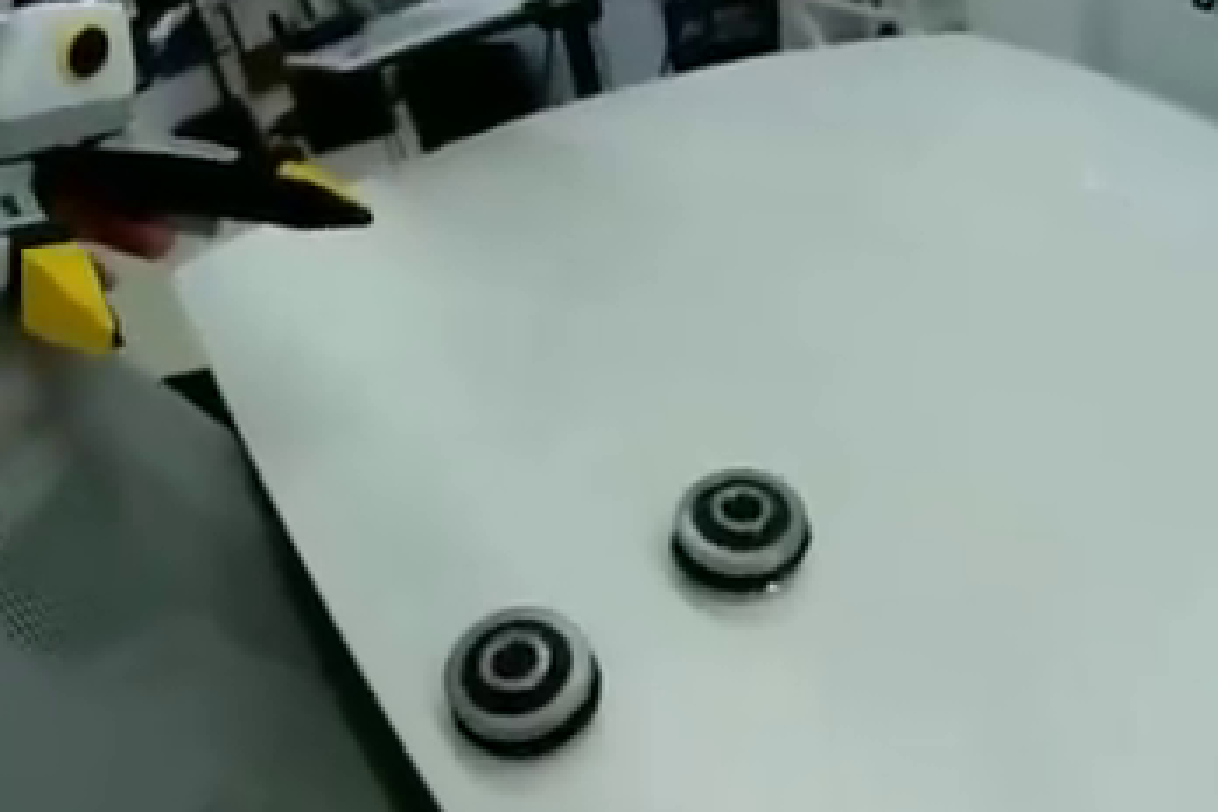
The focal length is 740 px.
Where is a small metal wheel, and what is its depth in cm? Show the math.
Pixel: (523, 666)
Endpoints: (453, 717), (588, 649)
Size in pixels = √((588 − 453)² + (717 − 649)²) = 151 px
Real size ≈ 4.1 cm
Distance = focal length × real size / size in pixels = 740 × 4.1 / 151 = 20.1 cm
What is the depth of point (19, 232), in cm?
20.1
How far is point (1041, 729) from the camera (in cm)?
16.2
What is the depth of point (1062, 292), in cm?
28.2
